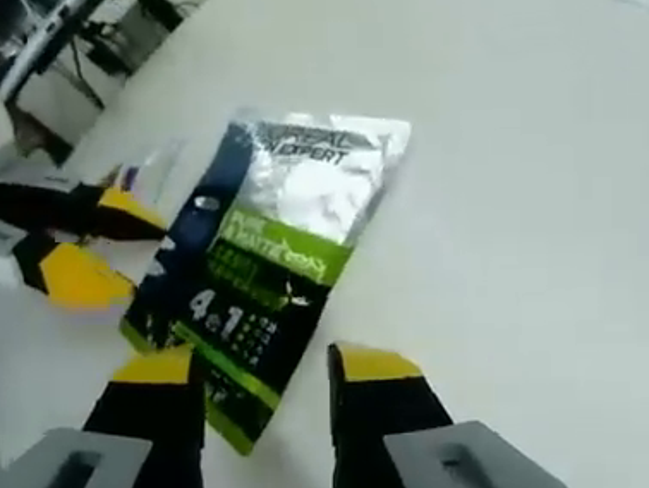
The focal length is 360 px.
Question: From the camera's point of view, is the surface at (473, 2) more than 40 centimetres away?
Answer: no

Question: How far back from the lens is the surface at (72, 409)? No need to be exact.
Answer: 18 centimetres

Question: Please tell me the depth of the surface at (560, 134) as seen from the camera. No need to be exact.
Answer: 12 centimetres

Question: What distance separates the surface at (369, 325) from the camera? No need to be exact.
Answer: 13 centimetres

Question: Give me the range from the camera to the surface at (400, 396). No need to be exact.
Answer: 9 centimetres

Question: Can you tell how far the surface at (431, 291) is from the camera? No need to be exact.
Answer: 13 centimetres

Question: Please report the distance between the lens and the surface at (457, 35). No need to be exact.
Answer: 17 centimetres

